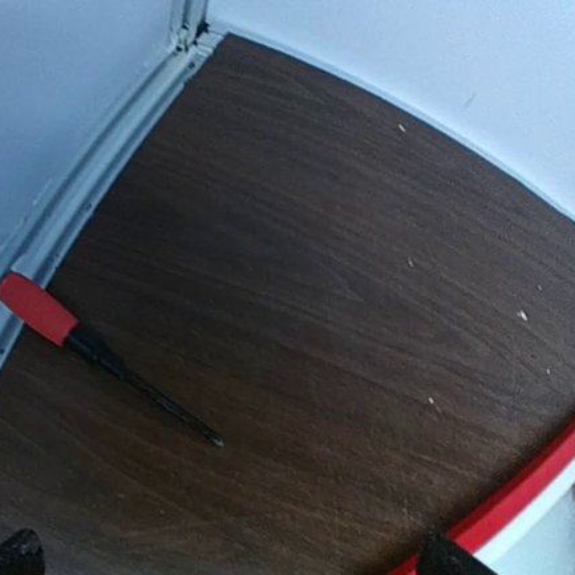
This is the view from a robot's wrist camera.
**What do the fingertips have to move, sideways, up/down and forward/back, to reach the screwdriver near column 24, row 298?**
124 millimeters to the left, then 3 millimeters up, then 171 millimeters forward

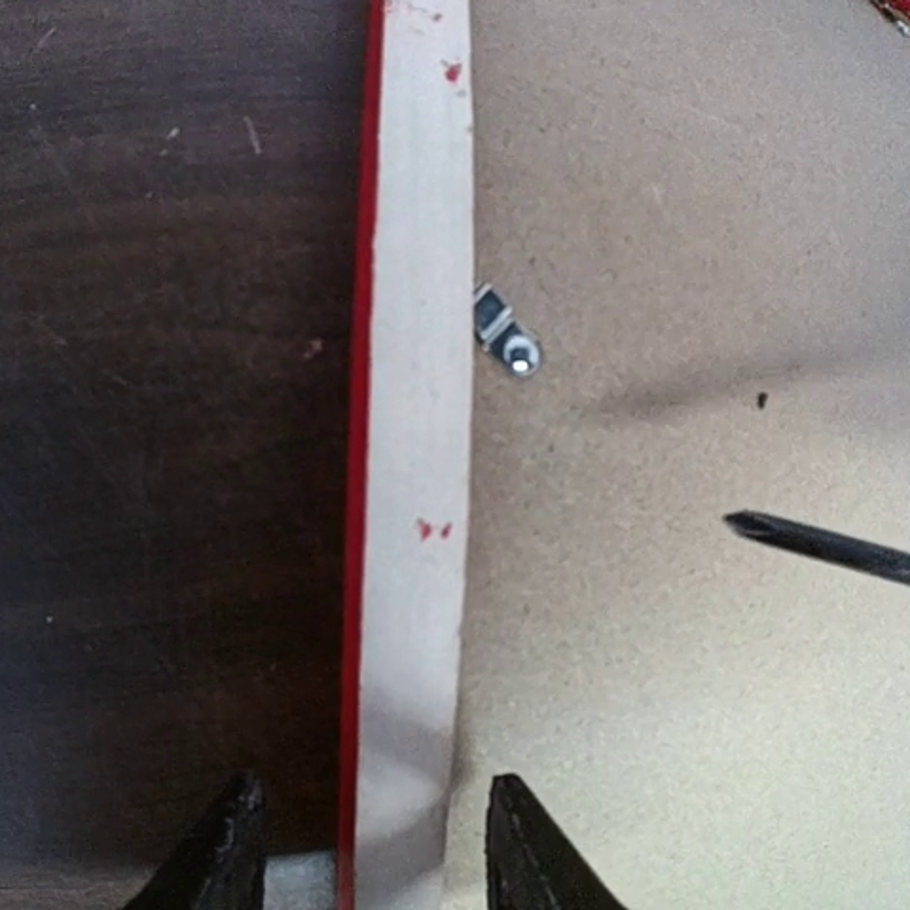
**What do the fingertips have to move, sideways, up/down and forward/back, to reach the small metal clip near column 516, row 349?**
23 millimeters to the right, then 63 millimeters up, then 39 millimeters forward

